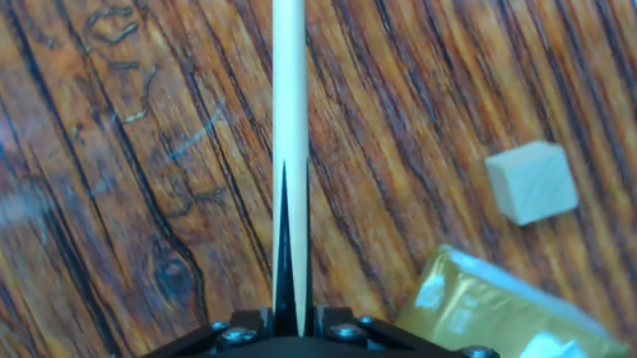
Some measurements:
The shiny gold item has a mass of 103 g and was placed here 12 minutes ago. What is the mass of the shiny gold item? The shiny gold item has a mass of 103 g.
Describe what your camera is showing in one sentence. A long, pale, stick-like object extends up from a black gripper over a brown wood-grain surface, with a small pale block and a shiny gold packet nearby.
The small tan cube at (534,182) from pixel (482,263), distance (mm)? Number only. 48
From where this photo was taken, how far away is the small tan cube at (534,182) (mm)? Number only. 285
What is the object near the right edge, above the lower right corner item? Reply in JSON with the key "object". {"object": "small pale cube"}
